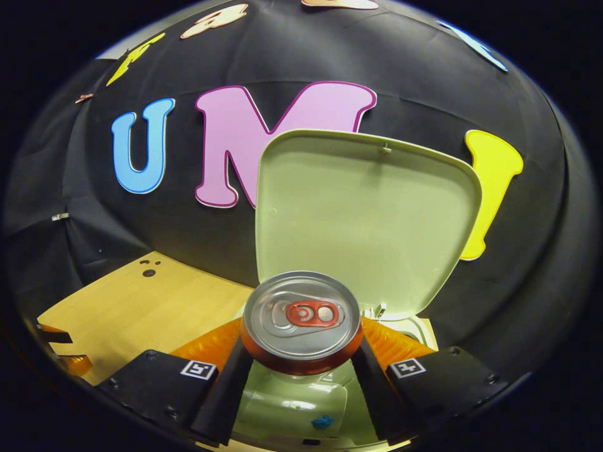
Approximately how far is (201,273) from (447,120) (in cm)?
85.2

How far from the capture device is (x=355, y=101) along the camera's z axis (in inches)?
10.02

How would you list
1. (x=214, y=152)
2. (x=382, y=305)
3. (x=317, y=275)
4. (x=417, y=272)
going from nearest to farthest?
(x=317, y=275)
(x=417, y=272)
(x=382, y=305)
(x=214, y=152)

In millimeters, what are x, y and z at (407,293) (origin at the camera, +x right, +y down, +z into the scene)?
(103, 73, 165)

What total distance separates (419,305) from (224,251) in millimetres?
486

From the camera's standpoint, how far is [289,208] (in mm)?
161

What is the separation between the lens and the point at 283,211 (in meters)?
0.16

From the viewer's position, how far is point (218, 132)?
333mm

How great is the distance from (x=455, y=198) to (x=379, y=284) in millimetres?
109

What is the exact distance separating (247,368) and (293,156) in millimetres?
163

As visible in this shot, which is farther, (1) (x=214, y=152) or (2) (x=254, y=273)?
(2) (x=254, y=273)

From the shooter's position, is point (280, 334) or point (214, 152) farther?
point (214, 152)

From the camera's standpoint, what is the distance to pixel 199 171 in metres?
0.39

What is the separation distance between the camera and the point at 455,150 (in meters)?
0.24

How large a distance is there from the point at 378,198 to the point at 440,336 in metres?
0.71

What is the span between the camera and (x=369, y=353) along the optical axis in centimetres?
8.2

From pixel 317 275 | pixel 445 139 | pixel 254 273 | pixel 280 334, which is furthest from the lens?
pixel 254 273

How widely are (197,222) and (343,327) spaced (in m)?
0.49

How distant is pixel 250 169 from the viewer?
358 millimetres

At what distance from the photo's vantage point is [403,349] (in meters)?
0.08

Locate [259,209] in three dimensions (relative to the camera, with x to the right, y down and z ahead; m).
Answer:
(-0.036, -0.015, 0.167)

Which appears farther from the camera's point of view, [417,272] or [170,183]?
[170,183]

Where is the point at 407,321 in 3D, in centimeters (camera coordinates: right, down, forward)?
(11.7, 11.8, 17.6)
